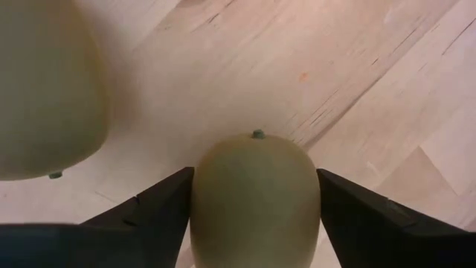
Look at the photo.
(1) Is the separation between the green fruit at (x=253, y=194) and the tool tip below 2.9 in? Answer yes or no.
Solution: Yes
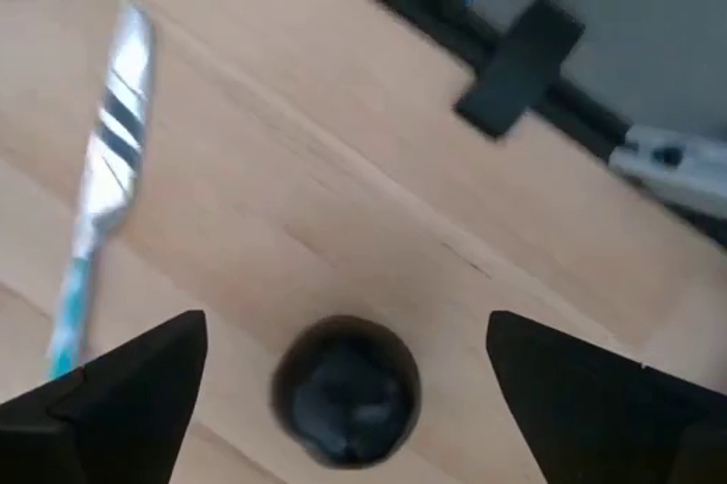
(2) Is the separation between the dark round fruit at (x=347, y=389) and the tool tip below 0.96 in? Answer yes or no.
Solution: No
